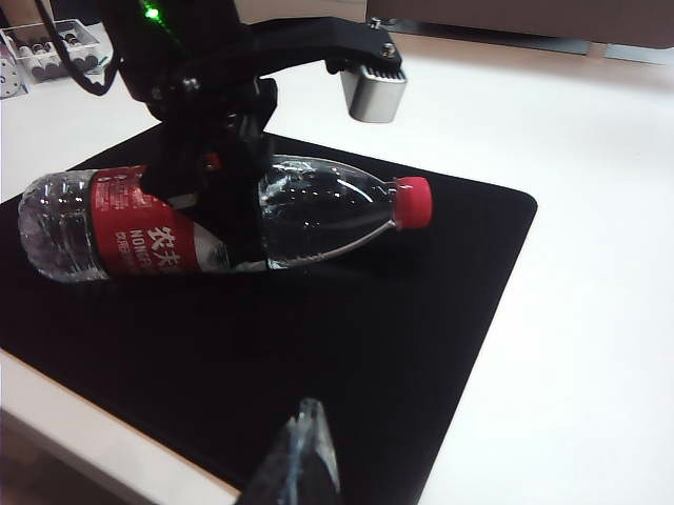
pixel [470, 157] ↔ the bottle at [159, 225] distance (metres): 0.278
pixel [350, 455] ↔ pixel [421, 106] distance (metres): 0.397
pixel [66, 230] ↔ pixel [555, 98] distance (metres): 0.490
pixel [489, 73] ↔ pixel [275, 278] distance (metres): 0.436
